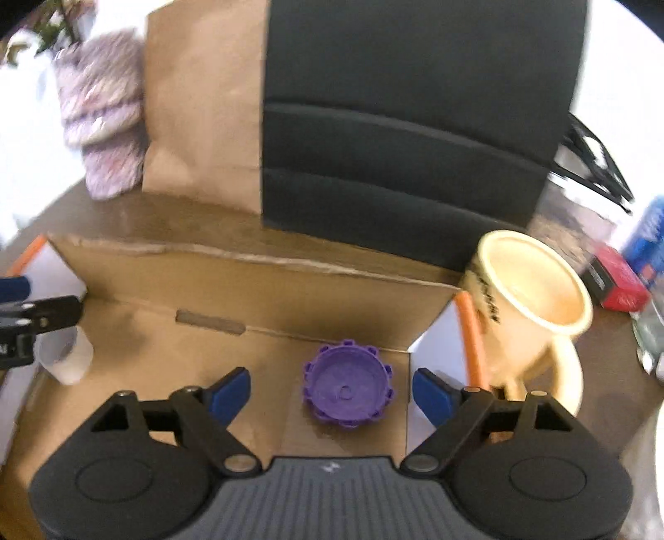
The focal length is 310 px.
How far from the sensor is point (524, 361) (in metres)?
0.165

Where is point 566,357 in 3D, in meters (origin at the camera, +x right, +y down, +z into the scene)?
(0.134, 0.033, 0.138)

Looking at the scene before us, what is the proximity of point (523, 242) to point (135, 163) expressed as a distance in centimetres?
46.7

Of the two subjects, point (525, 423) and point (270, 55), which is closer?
point (525, 423)

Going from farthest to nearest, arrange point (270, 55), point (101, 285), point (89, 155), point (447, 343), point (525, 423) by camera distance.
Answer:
point (89, 155)
point (101, 285)
point (270, 55)
point (447, 343)
point (525, 423)

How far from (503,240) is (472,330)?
91 millimetres

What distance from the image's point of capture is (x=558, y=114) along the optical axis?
0.507 feet

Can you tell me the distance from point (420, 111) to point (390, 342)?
0.173 metres

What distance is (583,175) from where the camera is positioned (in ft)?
0.623

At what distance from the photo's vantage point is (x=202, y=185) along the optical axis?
318 millimetres

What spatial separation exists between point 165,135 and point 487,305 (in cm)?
38.8

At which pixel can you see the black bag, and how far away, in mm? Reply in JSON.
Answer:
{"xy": [415, 116], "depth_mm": 199}

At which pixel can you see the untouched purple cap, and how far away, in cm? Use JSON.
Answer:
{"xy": [347, 391], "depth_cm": 17.3}

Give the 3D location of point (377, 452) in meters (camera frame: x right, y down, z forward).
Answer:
(0.026, 0.090, 0.165)

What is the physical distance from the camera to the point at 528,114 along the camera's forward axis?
16.6 cm

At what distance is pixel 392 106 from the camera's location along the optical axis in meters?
0.199

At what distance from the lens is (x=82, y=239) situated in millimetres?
181

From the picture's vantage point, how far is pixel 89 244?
0.589ft

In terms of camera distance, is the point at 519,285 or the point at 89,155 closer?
the point at 519,285
